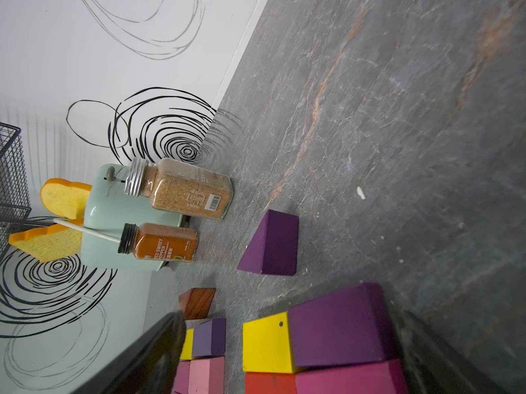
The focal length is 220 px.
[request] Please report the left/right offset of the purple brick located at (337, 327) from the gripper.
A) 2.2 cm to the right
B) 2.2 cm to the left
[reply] A
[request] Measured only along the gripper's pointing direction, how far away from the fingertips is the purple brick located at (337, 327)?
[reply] 0.8 cm.
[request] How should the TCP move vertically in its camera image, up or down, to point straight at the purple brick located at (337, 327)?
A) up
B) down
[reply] B
